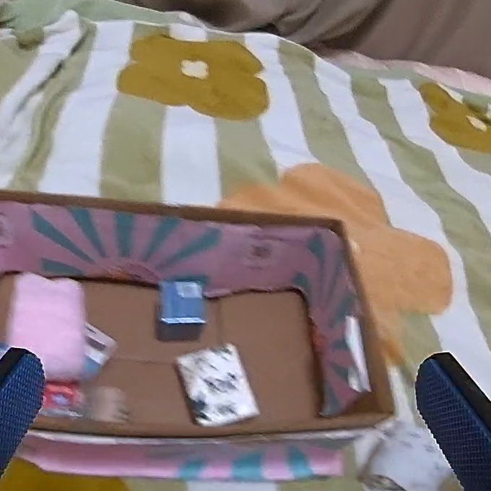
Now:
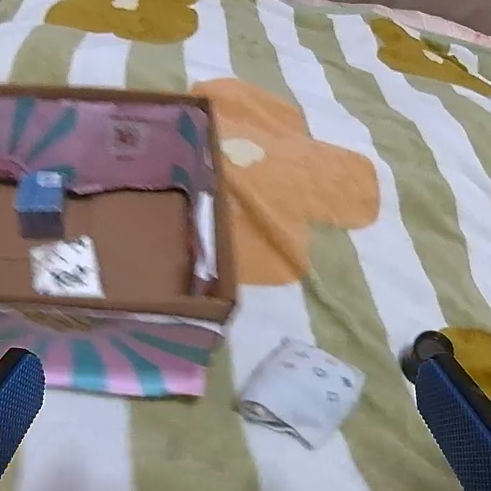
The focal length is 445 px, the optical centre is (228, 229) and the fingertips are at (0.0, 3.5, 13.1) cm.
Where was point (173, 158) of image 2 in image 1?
[298, 267]
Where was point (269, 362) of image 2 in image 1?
[389, 441]
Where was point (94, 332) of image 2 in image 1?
[269, 445]
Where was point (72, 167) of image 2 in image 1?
[207, 276]
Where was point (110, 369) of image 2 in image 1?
[266, 461]
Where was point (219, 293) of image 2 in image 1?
[379, 408]
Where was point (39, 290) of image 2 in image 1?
[196, 399]
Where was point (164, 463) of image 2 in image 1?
out of view
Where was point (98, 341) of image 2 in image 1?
[266, 449]
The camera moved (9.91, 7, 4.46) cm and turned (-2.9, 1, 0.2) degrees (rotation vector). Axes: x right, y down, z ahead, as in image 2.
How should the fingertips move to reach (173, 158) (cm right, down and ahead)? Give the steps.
Same point in image 1: (298, 267)
Lens distortion: small
Without the rotation = (298, 267) rotated by (2.9, -1, -0.2) degrees = (290, 244)
Disparity in x = 290 - 173 = 117 px
Pixels from centre = 290 - 228 = 62 px
Depth = (focal length * move right - pixels from centre * move ahead) / disparity = (445 * 9.91 - 62 * 4.46) / 117 = (4409.95 - 276.52) / 117 = 4133.43 / 117 = 35.3 cm
Right of the camera ~ -4.4 cm
Down from the camera ~ -5.8 cm
From the fingertips = (right, down, depth) - fingertips = (-4.4, -5.8, 35.3) - (0.0, 3.5, 13.1) = (-4.4, -9.3, 22.2) cm
Would closing now pinch that exact spot? no
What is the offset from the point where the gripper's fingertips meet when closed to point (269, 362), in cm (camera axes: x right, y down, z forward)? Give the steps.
Same point in image 1: (389, 441)
Lens distortion: too large to triangulate
Estimated depth ~ 29.0 cm
Right of the camera ~ 2.7 cm
Down from the camera ~ 9.0 cm
From the fingertips = (right, down, depth) - fingertips = (2.7, 9.0, 29.0) - (0.0, 3.5, 13.1) = (2.7, 5.5, 15.9) cm
Would closing now pinch that exact spot? no
